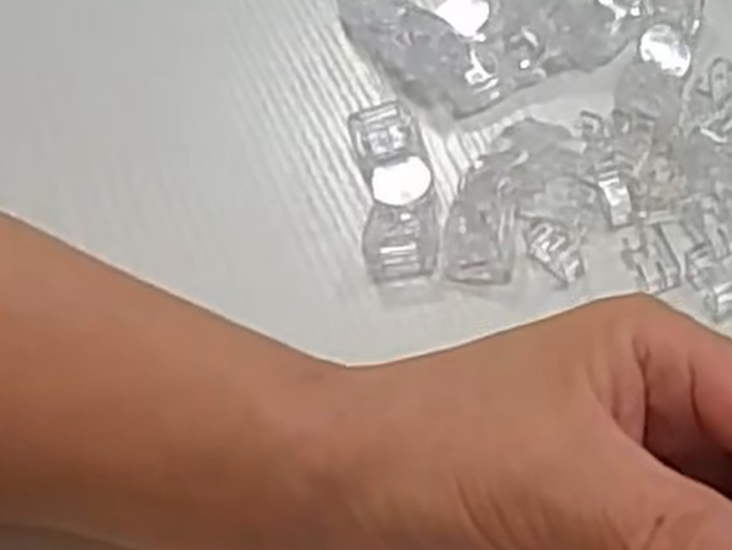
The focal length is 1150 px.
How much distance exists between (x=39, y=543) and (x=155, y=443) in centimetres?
6.8

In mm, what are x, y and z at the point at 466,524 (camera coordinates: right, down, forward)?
(18, 42, 204)

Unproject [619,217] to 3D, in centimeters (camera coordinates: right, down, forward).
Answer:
(6.8, -1.5, 30.5)

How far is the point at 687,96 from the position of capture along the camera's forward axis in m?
0.31

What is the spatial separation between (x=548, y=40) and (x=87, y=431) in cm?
16.5

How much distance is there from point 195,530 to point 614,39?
0.18m

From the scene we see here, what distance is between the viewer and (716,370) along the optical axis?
7.88 inches

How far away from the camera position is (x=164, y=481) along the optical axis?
248 mm

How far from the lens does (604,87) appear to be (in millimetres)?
332

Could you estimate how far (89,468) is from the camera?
257 mm

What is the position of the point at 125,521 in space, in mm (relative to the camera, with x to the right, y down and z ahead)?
(-45, 49, 265)

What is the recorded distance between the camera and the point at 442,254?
31.2 cm

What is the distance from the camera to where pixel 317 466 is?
224 mm

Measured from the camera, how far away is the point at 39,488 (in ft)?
0.90

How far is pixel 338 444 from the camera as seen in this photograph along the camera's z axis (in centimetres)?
22.2
